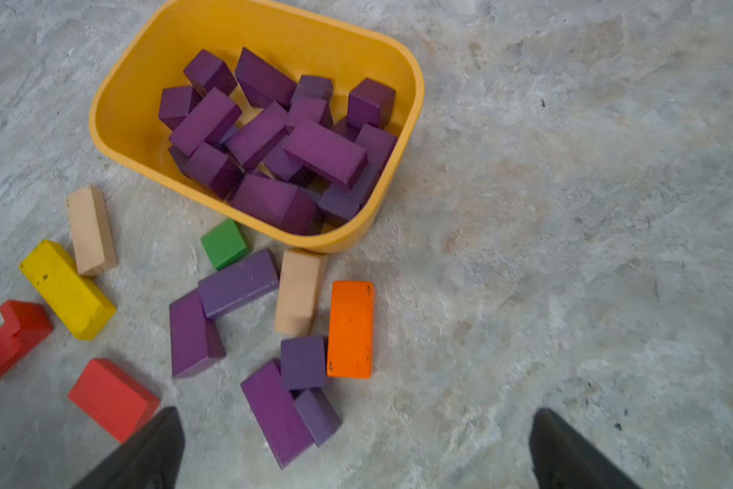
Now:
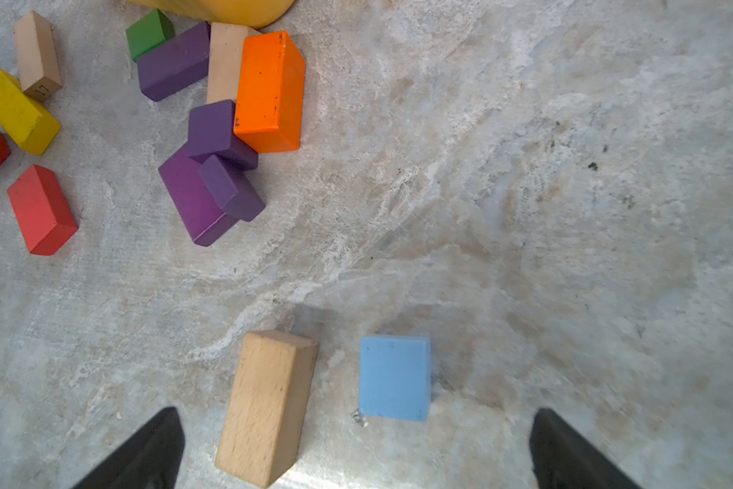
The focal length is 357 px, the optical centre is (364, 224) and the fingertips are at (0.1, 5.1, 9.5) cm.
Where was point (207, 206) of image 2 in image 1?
[298, 434]
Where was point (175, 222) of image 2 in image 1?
[250, 435]
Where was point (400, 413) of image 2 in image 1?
out of view
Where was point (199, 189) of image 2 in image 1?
[291, 417]
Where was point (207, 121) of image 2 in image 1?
[300, 355]
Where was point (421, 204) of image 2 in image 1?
[485, 444]
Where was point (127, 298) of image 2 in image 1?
out of view
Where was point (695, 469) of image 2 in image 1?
out of view
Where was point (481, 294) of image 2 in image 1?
out of view
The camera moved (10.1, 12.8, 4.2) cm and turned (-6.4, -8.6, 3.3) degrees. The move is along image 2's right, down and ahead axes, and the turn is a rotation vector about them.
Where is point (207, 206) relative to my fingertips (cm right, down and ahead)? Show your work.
In image 1: (298, 434)
Lens distortion: small, but non-square pixels can throw off triangulation
Depth: about 23.5 cm
Right of the camera = (x - centre x) * depth / focal length = (207 - 364) * 23.5 / 357 = -10.3 cm
Down from the camera = (y - centre y) * depth / focal length = (206 - 224) * 23.5 / 357 = -1.2 cm
Offset = (right, down, depth) - fingertips = (-10.3, -1.2, 23.5) - (0.1, 5.1, 9.5) = (-10.4, -6.3, 14.0) cm
Would closing now pinch that exact spot? no
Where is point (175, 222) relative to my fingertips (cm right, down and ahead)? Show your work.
In image 1: (250, 435)
Lens distortion: small, but non-square pixels can throw off triangulation
Depth: about 26.5 cm
Right of the camera = (x - centre x) * depth / focal length = (175 - 364) * 26.5 / 357 = -14.0 cm
Down from the camera = (y - centre y) * depth / focal length = (222 - 224) * 26.5 / 357 = -0.1 cm
Offset = (right, down, depth) - fingertips = (-14.0, -0.1, 26.5) - (0.1, 5.1, 9.5) = (-14.1, -5.2, 17.0) cm
Would closing now pinch that exact spot? no
